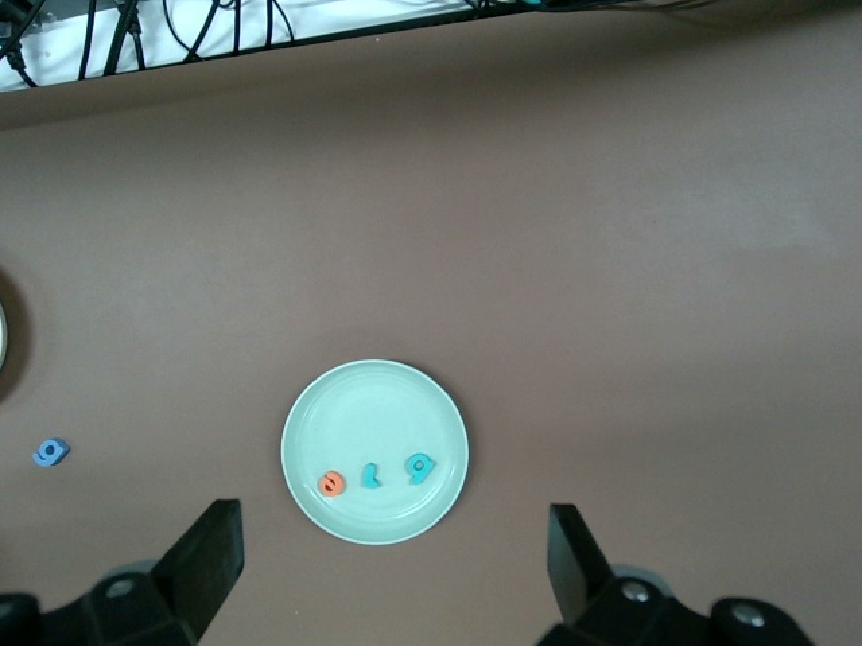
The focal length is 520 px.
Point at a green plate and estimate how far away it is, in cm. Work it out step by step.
Position in the image: (375, 454)
Edge pixels: (282, 452), (468, 452)
Apparent size = 468 − 282 = 186 px
Real size ≈ 19.7 cm
Depth = focal length × real size / apparent size = 520 × 19.7 / 186 = 55.1 cm
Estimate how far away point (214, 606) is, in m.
0.131
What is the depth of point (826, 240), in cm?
55.6
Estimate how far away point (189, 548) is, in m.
0.121
